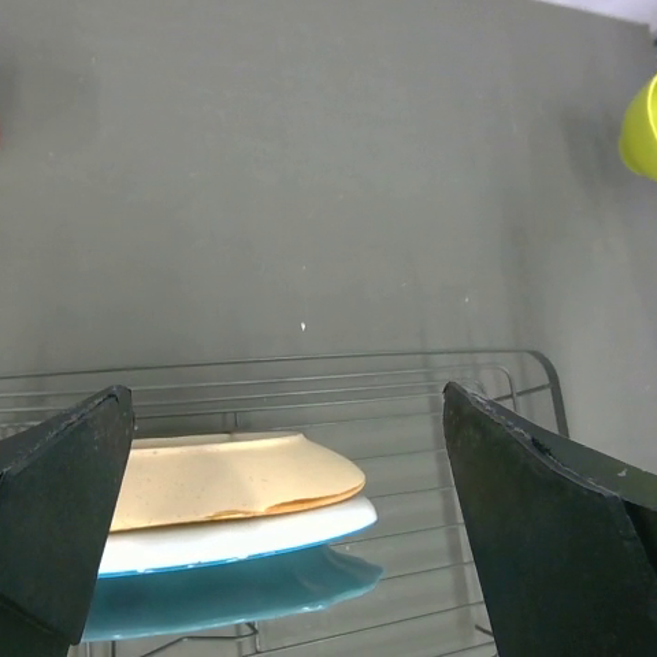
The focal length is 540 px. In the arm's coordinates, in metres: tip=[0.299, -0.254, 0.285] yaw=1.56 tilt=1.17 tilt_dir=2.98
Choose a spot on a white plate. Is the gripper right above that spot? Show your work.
White plate: at (188, 546)
Spot straight below the gripper: (171, 449)
Gap right in the picture: about -0.016 m (measured in the arm's xy plane; from this camera angle, the point appears right of the landing spot)
Gap up in the picture: about -0.045 m
Picture right, in the arm's axes = (cos(yaw), sin(yaw)) = (cos(1.56), sin(1.56)) = (0.011, 1.000)
Picture up, in the arm's axes = (-sin(yaw), cos(yaw)) = (-1.000, 0.011)
Move = gap right * picture right + gap up * picture up = -0.016 * (0.011, 1.000) + (-0.045) * (-1.000, 0.011) = (0.045, -0.016) m
Goal = tip + move = (0.299, -0.254) + (0.045, -0.016) = (0.344, -0.270) m
Length of the move = sqrt(0.045^2 + (-0.016)^2) = 0.048 m
Lined up (within 0.02 m)? 0.048 >= 0.02, so no
